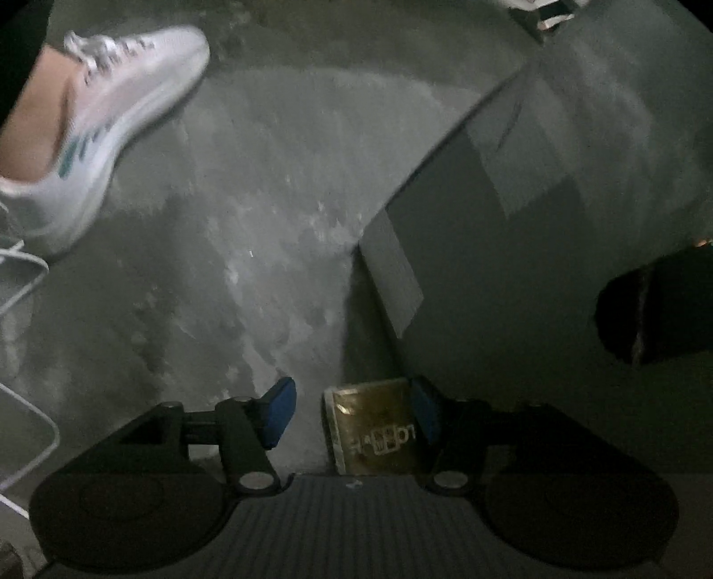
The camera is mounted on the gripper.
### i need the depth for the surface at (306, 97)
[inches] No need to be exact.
11

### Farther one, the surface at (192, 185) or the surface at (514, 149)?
surface at (192, 185)

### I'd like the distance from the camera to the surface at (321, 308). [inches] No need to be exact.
9

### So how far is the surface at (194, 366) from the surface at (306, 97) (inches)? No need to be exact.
10

